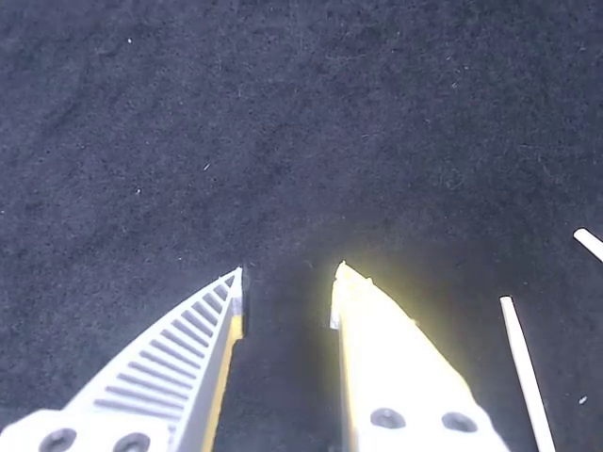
Tell me the distance from the camera to the spot at pixel (256,420).
approx. 15.8 centimeters
Find the depth of the spot at pixel (547,417).
approx. 16.7 centimeters
Estimate depth: the spot at pixel (56,235).
approx. 15.5 centimeters
